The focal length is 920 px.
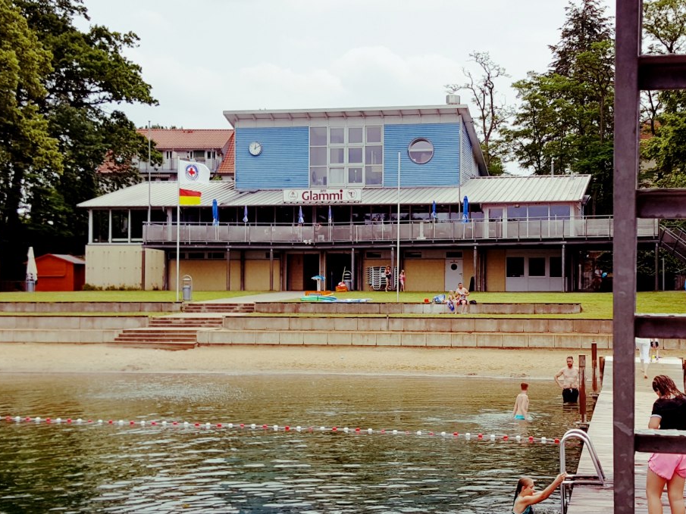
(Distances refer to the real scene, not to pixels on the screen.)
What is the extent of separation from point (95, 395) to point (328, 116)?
2737cm

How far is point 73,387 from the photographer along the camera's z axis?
25853 millimetres

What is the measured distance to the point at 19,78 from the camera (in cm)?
4680

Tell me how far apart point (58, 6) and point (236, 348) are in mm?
34013

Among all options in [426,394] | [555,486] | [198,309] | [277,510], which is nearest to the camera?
[555,486]

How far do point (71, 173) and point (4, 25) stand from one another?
11.8 m

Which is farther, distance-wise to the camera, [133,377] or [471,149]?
[471,149]

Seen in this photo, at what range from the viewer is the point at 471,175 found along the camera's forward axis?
49.8 metres

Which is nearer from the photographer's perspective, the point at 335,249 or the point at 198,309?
the point at 198,309

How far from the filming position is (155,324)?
3470 cm

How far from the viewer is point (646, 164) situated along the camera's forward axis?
5350 centimetres

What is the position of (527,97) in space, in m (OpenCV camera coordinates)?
(12.03, -10.41, 58.71)

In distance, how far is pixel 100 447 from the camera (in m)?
16.4

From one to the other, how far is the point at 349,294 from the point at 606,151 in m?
19.9

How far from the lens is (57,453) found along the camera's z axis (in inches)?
628

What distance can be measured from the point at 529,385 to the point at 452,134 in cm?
2450

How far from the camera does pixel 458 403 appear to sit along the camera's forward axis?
21.0 meters

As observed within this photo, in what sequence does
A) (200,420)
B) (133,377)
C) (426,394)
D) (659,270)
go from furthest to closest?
1. (659,270)
2. (133,377)
3. (426,394)
4. (200,420)

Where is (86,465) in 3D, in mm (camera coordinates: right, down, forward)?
(-3967, 3257, 14823)

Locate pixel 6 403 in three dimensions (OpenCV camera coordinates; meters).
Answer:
(-7.82, 3.45, 22.44)

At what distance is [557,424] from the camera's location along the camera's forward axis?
18037mm

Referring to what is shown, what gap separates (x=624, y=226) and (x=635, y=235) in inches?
4.4

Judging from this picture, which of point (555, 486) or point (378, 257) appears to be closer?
point (555, 486)
